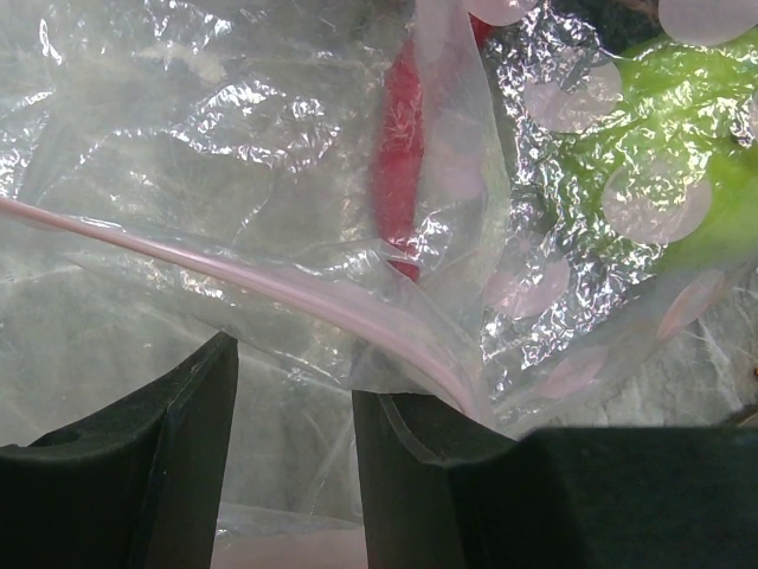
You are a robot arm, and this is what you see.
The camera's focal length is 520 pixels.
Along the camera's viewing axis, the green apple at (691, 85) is 13.9 cm out.
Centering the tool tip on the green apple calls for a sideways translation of 10.9 cm right.
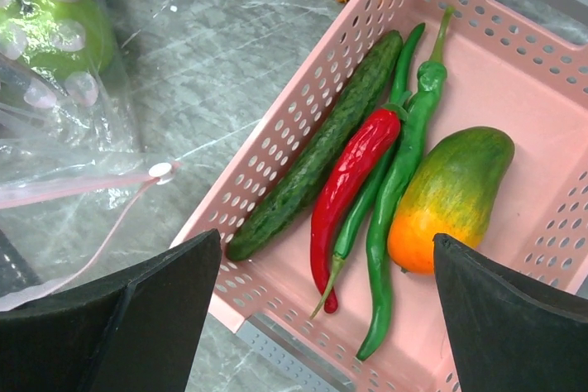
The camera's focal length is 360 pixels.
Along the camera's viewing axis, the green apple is 28.7 cm out.
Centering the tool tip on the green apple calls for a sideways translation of 22.6 cm left.
